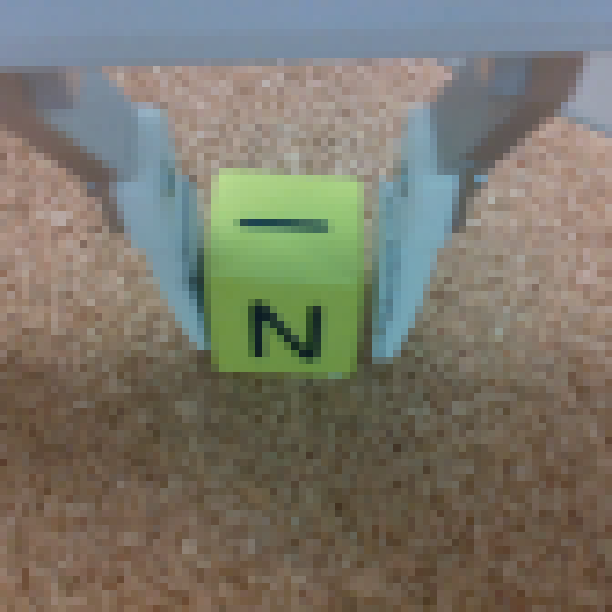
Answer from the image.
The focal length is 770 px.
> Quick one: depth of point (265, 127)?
0.236 m from the camera.
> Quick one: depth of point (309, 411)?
0.179 m from the camera.
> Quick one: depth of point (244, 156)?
0.227 m from the camera.
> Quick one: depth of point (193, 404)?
0.179 m from the camera.
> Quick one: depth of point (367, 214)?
0.214 m from the camera.
